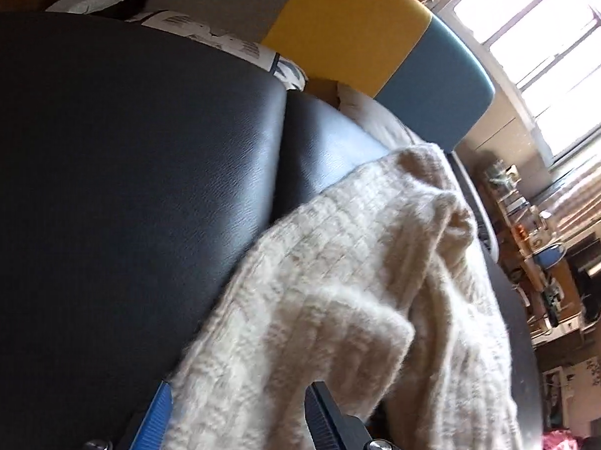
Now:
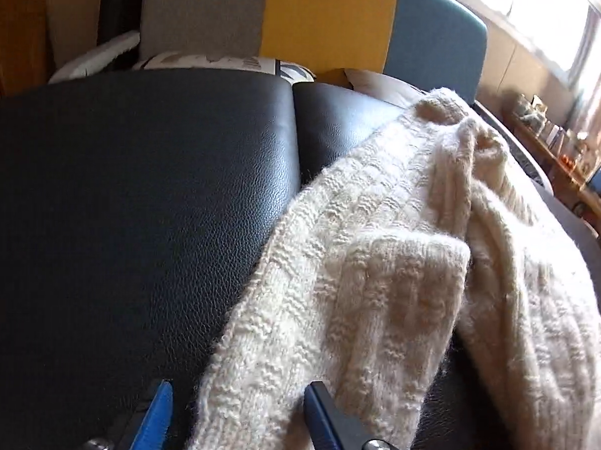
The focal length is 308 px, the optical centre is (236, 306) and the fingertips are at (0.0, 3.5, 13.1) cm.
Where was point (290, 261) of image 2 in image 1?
[250, 303]
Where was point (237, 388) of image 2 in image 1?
[187, 426]
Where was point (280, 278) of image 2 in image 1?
[239, 321]
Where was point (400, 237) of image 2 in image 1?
[356, 305]
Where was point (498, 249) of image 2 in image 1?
[436, 330]
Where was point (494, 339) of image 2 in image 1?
[410, 409]
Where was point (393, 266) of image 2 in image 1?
[344, 334]
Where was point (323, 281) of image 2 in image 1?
[275, 327]
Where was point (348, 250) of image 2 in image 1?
[305, 303]
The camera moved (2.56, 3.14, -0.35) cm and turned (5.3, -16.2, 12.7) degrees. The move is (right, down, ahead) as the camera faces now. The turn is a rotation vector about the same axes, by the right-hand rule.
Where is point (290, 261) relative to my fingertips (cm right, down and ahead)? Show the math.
Same point in image 1: (250, 303)
Lens distortion: small
Without the rotation = (250, 303) rotated by (-5.3, 16.2, -12.7) degrees = (343, 319)
Shift in y = 319 − 261 = 58 px
Pixels from centre = 319 − 306 = 13 px
Depth = (focal length × move down − pixels from centre × move ahead) / shift = (308 × 3.14 − 13 × (-0.35)) / 58 = (967.12 − (-4.55)) / 58 = 971.67 / 58 = 16.8 cm
Right of the camera = (x − centre x) × depth / focal length = (290 − 236) × 16.8 / 308 = 2.9 cm
Down from the camera = (y − centre y) × depth / focal length = (261 − 306) × 16.8 / 308 = -2.5 cm
From the fingertips = (right, down, depth) − fingertips = (2.9, -2.5, 16.8) − (0.0, 3.5, 13.1) = (2.9, -6.0, 3.7) cm
Between the fingers? no
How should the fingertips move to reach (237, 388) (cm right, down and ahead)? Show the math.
Same point in image 1: (187, 426)
Lens distortion: too large to triangulate
Depth by eye ≈ 12.2 cm
Right of the camera ≈ 0.1 cm
Down from the camera ≈ 3.4 cm
From the fingertips = (right, down, depth) − fingertips = (0.1, 3.4, 12.2) − (0.0, 3.5, 13.1) = (0.1, -0.1, -0.9) cm
Between the fingers? yes
